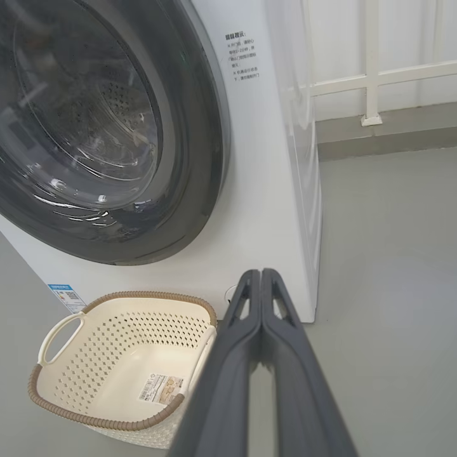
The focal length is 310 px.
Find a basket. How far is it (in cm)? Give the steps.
Position in the image: (63, 388)
Edge pixels: (92, 428), (149, 292)
Span in pixels = sqrt((149 - 92)**2 + (428 - 292)**2) = 147 px
Real span ~ 22.5 cm
Distance = focal length * real span / span in pixels = 310 * 22.5 / 147 = 47.4 cm
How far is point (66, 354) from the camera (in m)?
0.52
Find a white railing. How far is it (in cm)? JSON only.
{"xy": [447, 63], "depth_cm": 95.7}
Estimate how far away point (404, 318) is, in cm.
55.3
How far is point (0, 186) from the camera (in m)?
0.48
